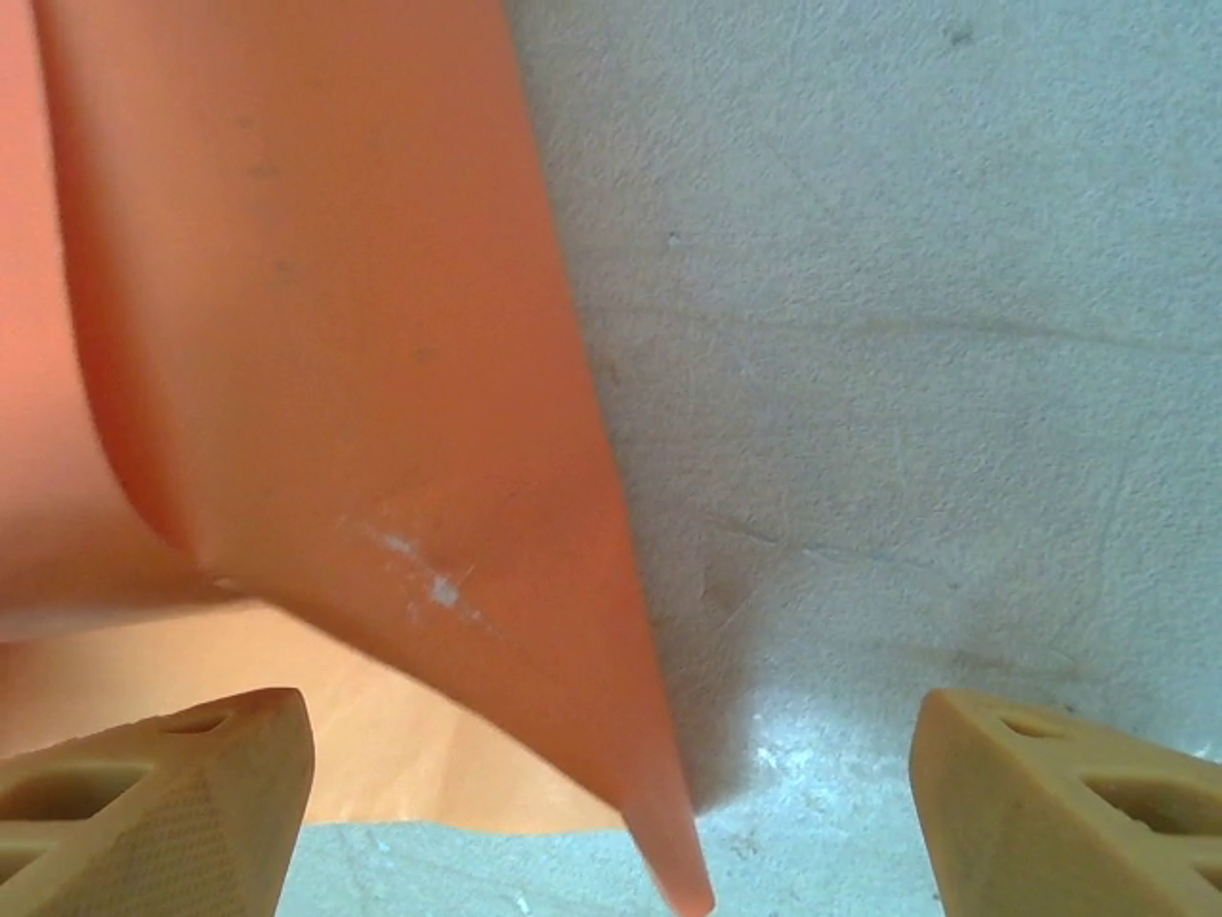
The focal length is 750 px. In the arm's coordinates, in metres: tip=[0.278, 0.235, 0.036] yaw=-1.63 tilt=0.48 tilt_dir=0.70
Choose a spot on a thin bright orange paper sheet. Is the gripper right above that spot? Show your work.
Thin bright orange paper sheet: at (472, 543)
Spot straight below the gripper: (663, 658)
Error right in the picture ≈ -0.025 m
Error up in the picture ≈ 0.019 m
Picture right, in the arm's axes = (cos(yaw), sin(yaw)) = (cos(-1.63), sin(-1.63)) = (-0.059, -0.998)
Picture up, in the arm's axes = (-sin(yaw), cos(yaw)) = (0.998, -0.059)
Move = error right · picture right + error up · picture up = -0.025 · (-0.059, -0.998) + 0.019 · (0.998, -0.059) = (0.020, 0.024) m
New position = tip + move = (0.278, 0.235) + (0.020, 0.024) = (0.298, 0.259) m
Distance to move = √(0.020² + 0.024²) = 0.031 m
Lined up (within 0.02 m)? 0.031 ≥ 0.02, so no
